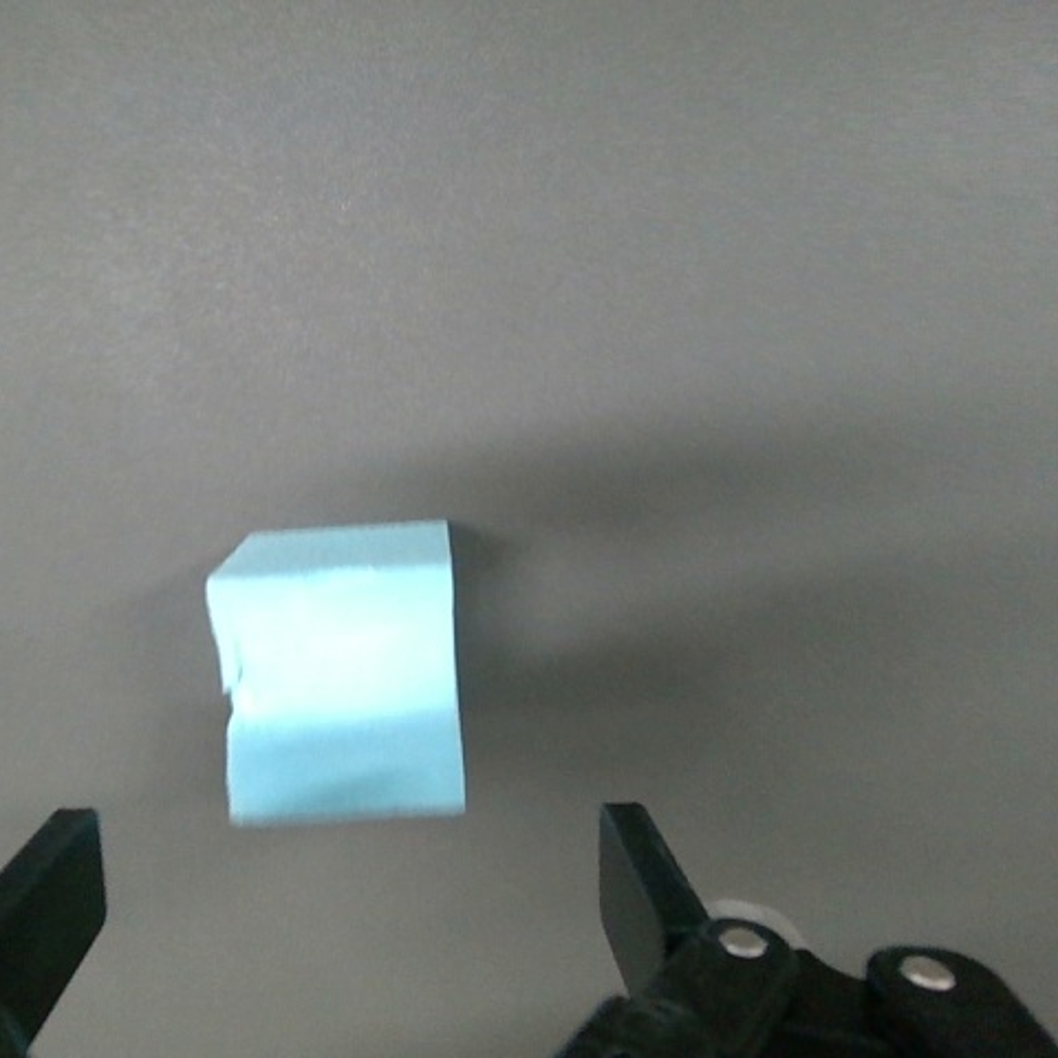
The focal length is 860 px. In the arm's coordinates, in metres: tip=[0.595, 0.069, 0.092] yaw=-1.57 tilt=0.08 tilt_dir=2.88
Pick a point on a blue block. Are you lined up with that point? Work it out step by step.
Blue block: pixel (329, 618)
Going straight down, the gripper lands at: (367, 778)
Offset right in the image ≈ -0.007 m
Offset up in the image ≈ 0.038 m
Image right, in the arm's axes = (cos(yaw), sin(yaw)) = (cos(-1.57), sin(-1.57)) = (0.001, -1.000)
Image up, in the arm's axes = (-sin(yaw), cos(yaw)) = (1.000, 0.001)
Move = offset right × image right + offset up × image up = -0.007 × (0.001, -1.000) + 0.038 × (1.000, 0.001) = (0.038, 0.007) m
Goal = tip + move = (0.595, 0.069) + (0.038, 0.007) = (0.633, 0.076) m
Distance to move = √(0.038² + 0.007²) = 0.039 m
Lined up (within 0.02 m)? 0.039 ≥ 0.02, so no
